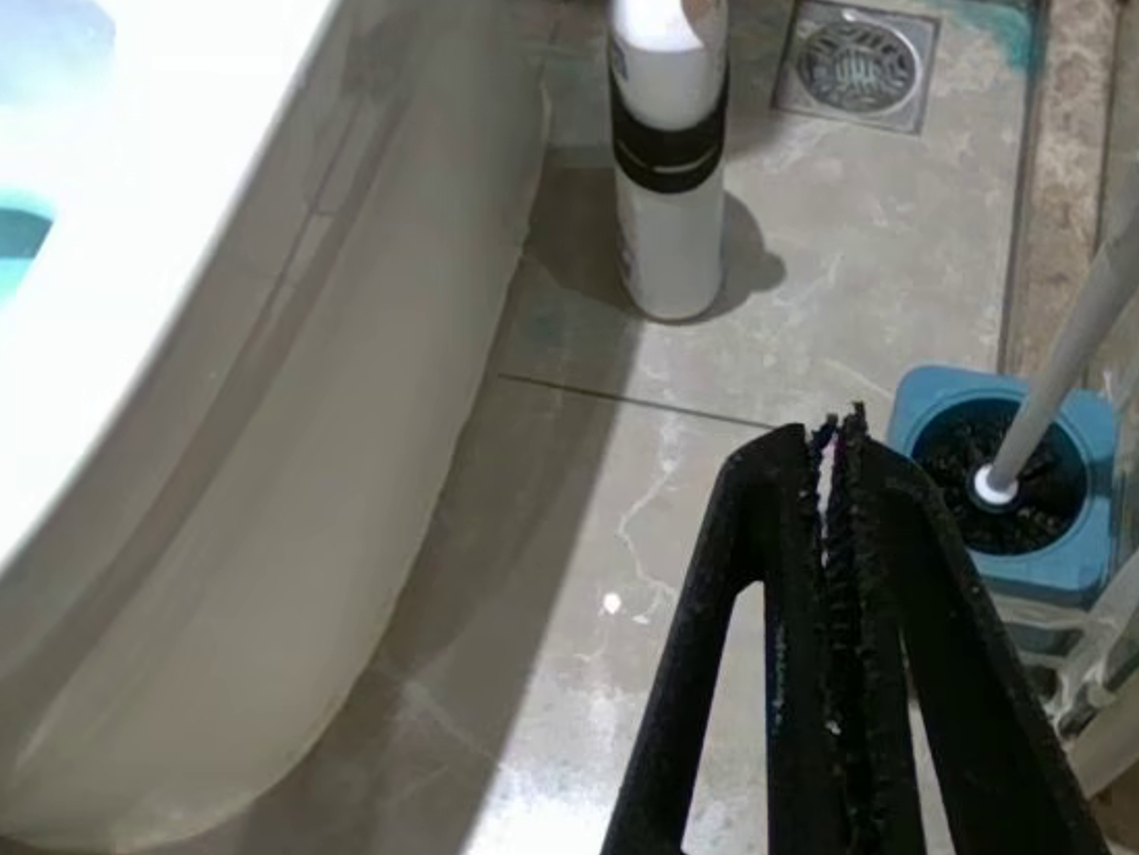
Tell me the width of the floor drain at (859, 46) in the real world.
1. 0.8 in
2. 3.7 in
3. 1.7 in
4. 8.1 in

2

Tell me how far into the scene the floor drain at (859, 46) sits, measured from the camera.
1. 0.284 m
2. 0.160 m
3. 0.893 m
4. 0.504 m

3

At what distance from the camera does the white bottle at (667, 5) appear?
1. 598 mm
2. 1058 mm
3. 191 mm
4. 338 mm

1

